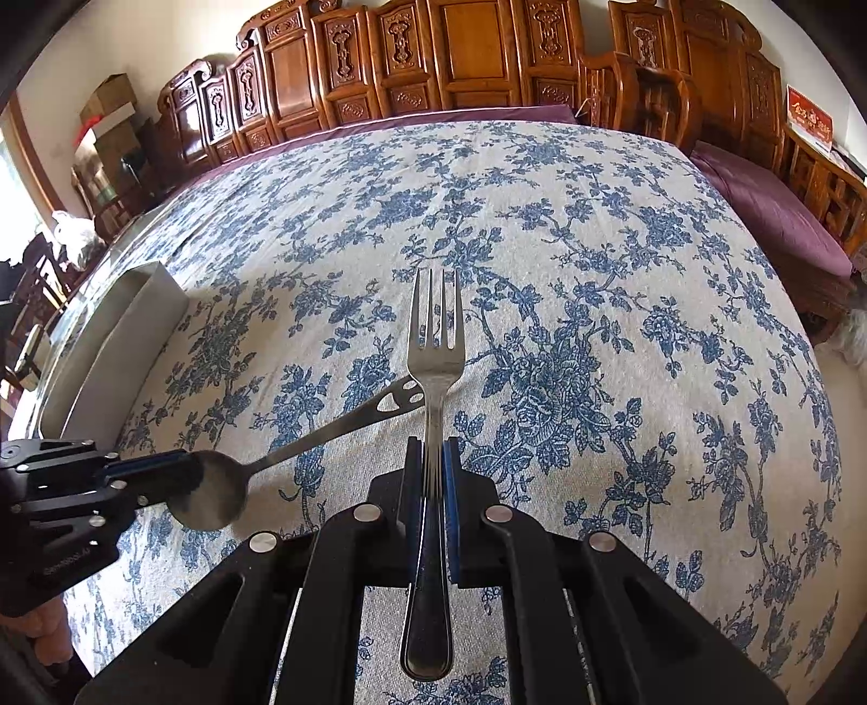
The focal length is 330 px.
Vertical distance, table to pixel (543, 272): 0 cm
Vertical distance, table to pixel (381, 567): 6 cm
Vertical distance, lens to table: 14 cm
